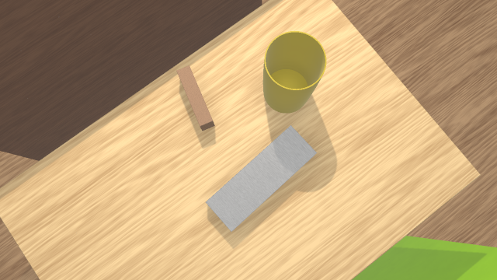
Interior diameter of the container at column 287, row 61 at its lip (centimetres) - 11.0 cm
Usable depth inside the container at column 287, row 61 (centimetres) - 18.5 cm
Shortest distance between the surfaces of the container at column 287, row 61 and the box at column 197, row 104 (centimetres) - 12.7 cm
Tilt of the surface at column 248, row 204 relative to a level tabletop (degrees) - 0°
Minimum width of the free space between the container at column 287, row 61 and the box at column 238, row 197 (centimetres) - 3.4 cm
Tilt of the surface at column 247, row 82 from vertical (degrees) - 90°
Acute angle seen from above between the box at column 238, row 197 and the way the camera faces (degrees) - 48°
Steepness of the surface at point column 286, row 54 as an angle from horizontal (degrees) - 88°
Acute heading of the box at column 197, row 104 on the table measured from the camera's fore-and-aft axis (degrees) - 23°
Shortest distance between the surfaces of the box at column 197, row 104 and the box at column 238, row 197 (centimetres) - 11.8 cm
